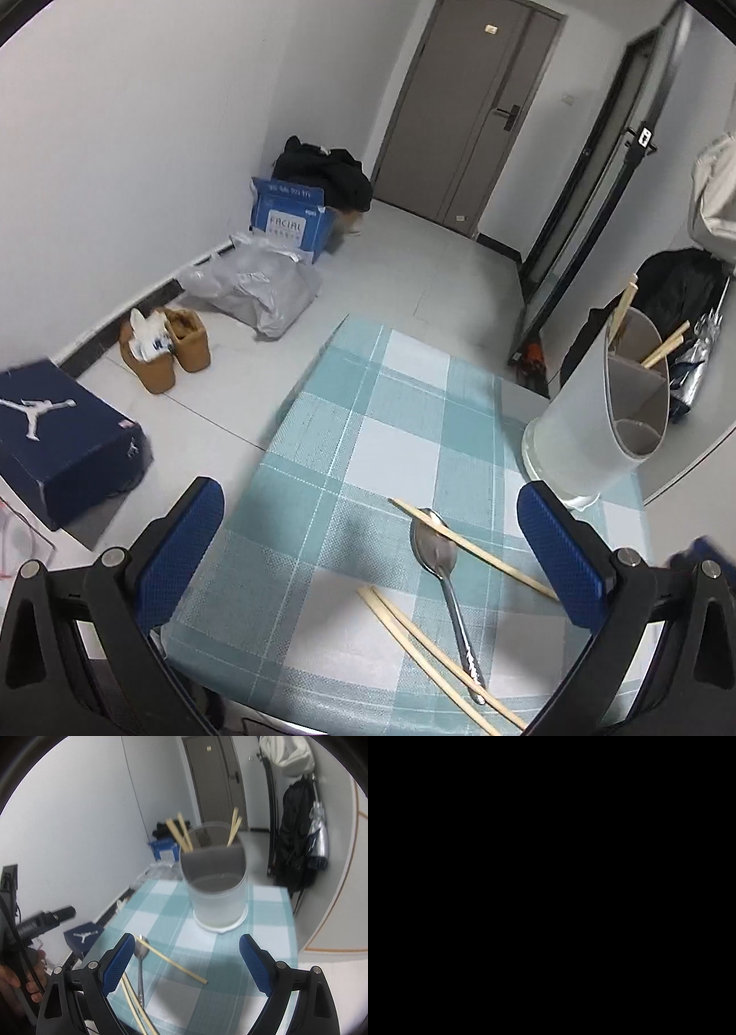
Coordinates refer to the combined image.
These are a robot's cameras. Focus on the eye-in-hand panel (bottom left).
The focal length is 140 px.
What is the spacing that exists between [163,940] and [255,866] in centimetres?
118.7

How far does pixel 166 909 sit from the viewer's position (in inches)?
13.56

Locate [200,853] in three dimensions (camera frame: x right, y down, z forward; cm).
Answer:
(2.0, -7.1, 22.8)

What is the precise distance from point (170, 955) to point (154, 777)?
1783mm

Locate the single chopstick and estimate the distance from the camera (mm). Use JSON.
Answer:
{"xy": [172, 962], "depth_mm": 228}

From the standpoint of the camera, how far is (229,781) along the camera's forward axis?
1.65 m

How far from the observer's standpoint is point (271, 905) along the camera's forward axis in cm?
28.1

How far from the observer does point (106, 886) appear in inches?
37.70

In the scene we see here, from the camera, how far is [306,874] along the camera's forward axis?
14.36 inches

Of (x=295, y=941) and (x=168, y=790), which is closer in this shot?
(x=295, y=941)

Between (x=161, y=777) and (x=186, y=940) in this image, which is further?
(x=161, y=777)

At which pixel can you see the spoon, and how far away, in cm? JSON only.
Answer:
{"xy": [140, 966], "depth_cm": 23.5}

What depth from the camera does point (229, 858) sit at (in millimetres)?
226

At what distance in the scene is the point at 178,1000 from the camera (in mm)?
176

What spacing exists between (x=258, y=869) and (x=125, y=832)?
47.59 inches

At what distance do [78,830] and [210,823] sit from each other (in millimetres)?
2188

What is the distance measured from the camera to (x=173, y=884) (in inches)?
16.59

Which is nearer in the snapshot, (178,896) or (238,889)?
(238,889)

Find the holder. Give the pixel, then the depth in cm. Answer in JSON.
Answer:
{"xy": [218, 892], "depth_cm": 19.9}

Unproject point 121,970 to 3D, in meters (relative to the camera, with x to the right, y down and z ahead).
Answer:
(-0.044, 0.050, 0.078)
